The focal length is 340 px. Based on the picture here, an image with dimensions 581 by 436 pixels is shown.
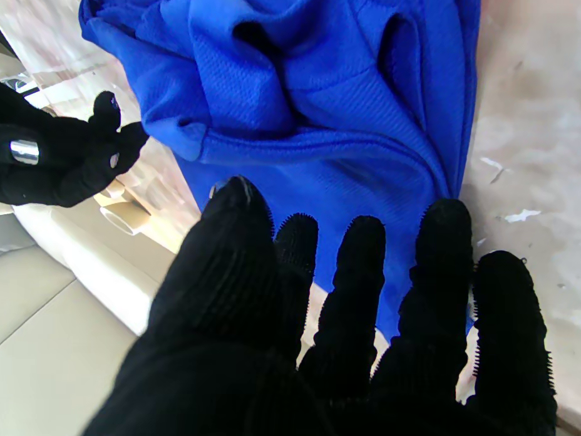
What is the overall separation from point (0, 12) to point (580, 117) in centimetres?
75.8

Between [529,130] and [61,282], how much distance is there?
0.695 metres

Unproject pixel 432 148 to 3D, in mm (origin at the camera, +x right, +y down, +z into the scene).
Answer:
(59, -29, 140)

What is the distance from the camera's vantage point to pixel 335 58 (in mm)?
136

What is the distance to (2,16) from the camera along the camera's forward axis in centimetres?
55.5

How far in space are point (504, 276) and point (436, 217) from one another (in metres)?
0.027

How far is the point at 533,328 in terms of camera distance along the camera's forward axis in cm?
9.8

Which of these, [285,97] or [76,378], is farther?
[76,378]

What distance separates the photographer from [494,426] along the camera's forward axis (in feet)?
0.269

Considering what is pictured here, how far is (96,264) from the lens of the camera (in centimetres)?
59.6

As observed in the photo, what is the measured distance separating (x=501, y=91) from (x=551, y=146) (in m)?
0.026

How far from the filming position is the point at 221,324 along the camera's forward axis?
0.060m

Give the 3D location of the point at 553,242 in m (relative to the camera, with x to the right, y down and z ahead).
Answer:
(0.109, 0.010, 0.137)

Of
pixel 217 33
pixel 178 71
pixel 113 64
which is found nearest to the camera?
pixel 217 33

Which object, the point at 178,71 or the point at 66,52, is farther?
the point at 66,52

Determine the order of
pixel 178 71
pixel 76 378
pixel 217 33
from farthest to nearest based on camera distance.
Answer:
pixel 76 378, pixel 178 71, pixel 217 33

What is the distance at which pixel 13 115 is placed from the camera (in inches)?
9.96

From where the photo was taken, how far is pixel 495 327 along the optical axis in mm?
101

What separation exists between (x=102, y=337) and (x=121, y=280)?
3.64 inches

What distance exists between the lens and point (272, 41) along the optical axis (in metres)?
0.141

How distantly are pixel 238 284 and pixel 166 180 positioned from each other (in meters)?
0.438

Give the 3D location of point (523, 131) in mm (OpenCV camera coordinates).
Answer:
(84, -31, 121)

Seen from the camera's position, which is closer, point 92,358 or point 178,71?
point 178,71
